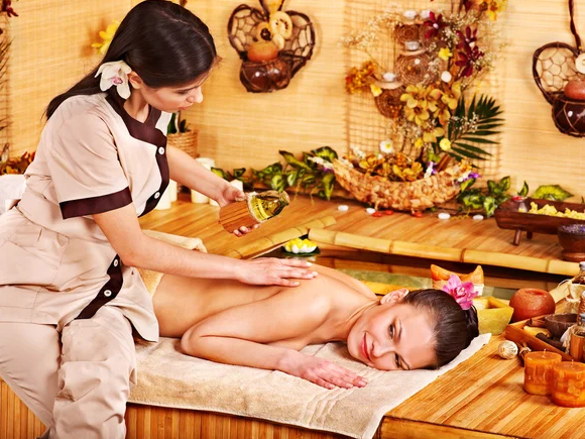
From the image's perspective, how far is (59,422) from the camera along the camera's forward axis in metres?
3.13

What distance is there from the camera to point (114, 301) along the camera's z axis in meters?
3.43

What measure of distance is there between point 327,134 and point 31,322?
10.8 feet

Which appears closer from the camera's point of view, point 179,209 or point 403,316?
point 403,316

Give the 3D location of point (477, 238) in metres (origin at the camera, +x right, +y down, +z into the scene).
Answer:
(0.95, 0.10, 5.39)

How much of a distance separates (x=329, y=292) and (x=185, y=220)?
7.72 feet

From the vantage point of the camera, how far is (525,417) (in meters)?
3.16

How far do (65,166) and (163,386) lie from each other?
793 millimetres

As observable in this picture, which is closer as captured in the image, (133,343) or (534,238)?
(133,343)

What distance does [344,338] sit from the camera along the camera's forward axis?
364 centimetres

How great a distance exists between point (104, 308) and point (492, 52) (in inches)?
122

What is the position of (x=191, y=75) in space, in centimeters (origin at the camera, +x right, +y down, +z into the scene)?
(-29, -41, 301)

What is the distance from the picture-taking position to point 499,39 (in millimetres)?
5716

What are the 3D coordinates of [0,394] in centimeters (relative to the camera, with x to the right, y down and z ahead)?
(-100, 60, 360)

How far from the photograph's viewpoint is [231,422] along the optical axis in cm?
333

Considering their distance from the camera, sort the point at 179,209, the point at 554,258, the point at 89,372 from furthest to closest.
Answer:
1. the point at 179,209
2. the point at 554,258
3. the point at 89,372

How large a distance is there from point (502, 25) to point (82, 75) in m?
2.47

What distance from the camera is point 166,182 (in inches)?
136

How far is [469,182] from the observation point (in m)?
5.83

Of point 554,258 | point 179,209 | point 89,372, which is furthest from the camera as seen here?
point 179,209

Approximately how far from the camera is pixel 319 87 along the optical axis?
20.5 feet

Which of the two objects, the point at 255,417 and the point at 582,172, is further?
the point at 582,172

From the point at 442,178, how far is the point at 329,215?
654 millimetres
